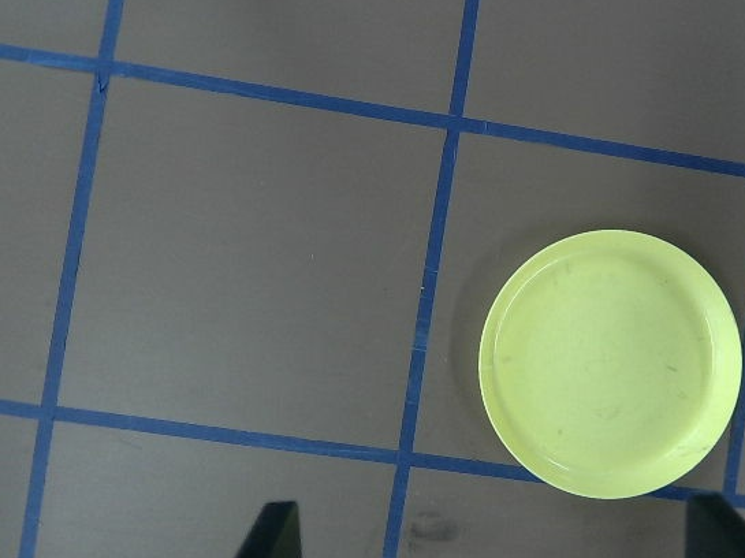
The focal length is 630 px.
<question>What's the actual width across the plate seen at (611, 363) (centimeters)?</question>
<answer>18.5</answer>
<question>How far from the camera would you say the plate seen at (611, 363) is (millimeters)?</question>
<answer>448</answer>
